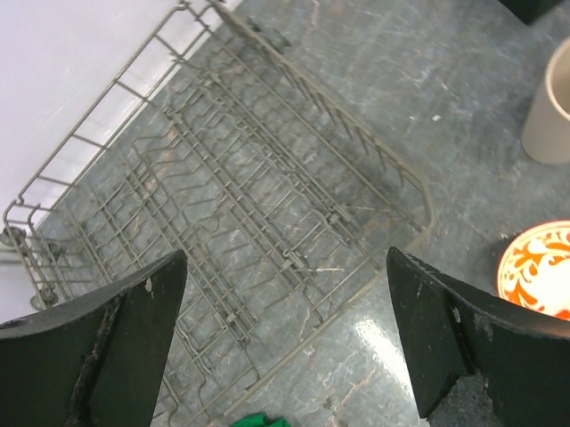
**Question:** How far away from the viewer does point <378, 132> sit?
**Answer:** Somewhere near 432 millimeters.

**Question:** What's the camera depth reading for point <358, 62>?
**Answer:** I'd estimate 455 millimeters.

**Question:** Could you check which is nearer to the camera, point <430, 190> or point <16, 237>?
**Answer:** Point <430, 190> is closest.

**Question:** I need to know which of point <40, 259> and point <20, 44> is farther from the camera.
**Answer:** Point <40, 259> is deeper.

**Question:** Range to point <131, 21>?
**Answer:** Point <131, 21> sits about 487 millimeters away.

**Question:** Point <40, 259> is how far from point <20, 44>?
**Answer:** Approximately 300 millimeters.

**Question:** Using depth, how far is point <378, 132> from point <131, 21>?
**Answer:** Roughly 378 millimeters.

